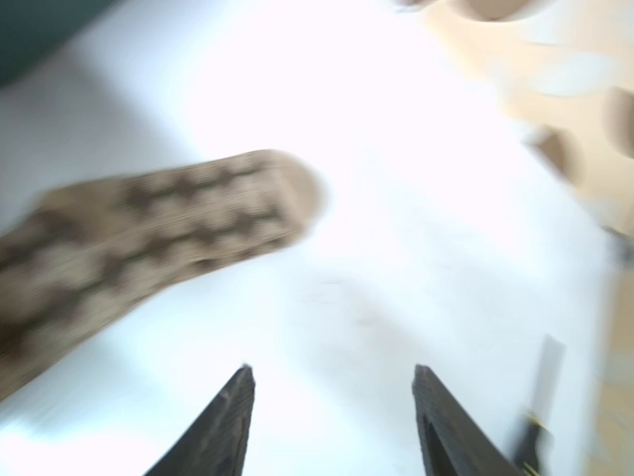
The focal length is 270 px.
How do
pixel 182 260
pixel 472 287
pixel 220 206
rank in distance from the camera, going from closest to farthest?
pixel 182 260 < pixel 220 206 < pixel 472 287

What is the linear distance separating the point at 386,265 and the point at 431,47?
0.34 meters

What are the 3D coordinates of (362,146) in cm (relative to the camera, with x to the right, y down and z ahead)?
(5.3, -9.8, 29.9)

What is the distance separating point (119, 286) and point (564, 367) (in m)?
0.47

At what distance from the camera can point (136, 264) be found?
198 millimetres

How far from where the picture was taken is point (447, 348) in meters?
0.27

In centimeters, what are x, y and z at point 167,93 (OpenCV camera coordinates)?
(-13.5, -12.3, 24.6)

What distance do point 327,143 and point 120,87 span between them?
0.19m

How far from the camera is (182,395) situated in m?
0.20

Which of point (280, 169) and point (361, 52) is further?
point (361, 52)

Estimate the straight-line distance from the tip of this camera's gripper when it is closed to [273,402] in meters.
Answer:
0.14

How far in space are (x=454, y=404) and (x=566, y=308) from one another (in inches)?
15.59

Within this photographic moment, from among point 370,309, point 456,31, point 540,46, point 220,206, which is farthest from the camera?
point 456,31

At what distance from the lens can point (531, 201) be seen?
36.9 cm

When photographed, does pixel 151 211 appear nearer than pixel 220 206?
Yes

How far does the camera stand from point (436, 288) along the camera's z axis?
11.07 inches

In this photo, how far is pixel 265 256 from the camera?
0.774 ft

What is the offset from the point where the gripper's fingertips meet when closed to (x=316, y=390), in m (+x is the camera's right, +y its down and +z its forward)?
(-0.004, 0.068, 0.126)

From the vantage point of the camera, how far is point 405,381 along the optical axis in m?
0.25

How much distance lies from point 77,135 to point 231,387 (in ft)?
0.78

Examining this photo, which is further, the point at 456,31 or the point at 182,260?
the point at 456,31

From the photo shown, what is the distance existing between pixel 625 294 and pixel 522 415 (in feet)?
1.01

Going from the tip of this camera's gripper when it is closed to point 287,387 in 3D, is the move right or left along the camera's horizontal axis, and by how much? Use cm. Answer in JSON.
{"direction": "left", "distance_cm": 2.7}

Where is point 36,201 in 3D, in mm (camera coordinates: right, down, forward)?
(-195, -24, 198)

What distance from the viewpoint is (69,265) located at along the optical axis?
18.7 cm

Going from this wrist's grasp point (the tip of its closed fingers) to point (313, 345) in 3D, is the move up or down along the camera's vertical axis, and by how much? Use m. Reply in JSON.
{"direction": "down", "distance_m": 0.037}

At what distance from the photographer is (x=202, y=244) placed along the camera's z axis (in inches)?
8.44
